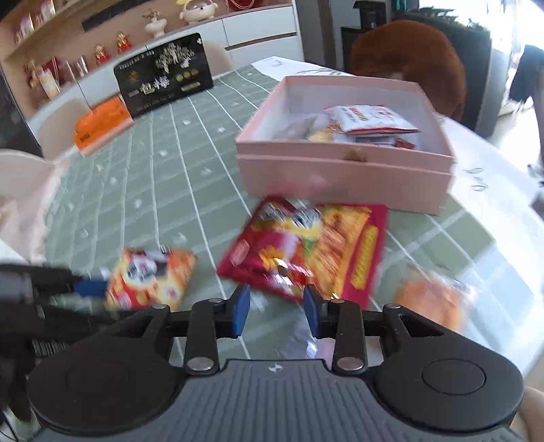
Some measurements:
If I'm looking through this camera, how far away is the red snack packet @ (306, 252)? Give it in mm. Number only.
186

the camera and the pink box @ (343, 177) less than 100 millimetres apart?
No

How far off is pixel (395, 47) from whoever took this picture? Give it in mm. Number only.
713

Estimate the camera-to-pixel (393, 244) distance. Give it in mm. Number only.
200

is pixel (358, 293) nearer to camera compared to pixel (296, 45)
Yes

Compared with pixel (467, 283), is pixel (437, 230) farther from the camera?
Yes

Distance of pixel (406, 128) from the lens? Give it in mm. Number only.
224

